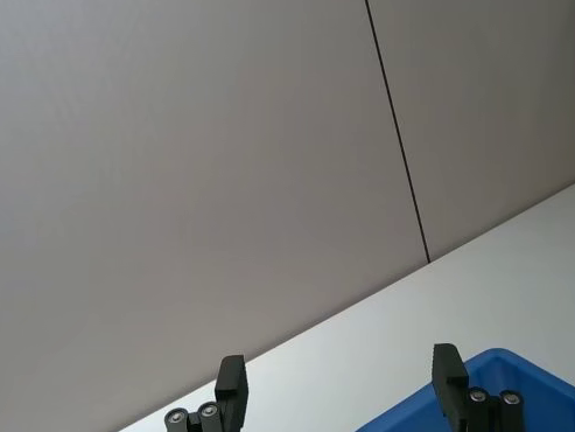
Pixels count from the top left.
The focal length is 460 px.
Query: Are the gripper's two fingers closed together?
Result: No, the two fingers are spread apart with a wide gap between them.
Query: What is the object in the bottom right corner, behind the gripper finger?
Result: It is a blue plastic container, like a bin or tray, only partly in view.
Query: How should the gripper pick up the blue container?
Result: Move over to one of its sides, lower one finger inside and one outside the rim, and close gently on the wall before lifting.
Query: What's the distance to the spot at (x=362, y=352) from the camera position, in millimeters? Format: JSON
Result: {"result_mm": 498}
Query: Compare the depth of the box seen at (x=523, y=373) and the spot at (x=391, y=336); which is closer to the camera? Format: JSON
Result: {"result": "box seen at (x=523, y=373)"}
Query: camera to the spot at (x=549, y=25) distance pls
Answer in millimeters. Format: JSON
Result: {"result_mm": 653}
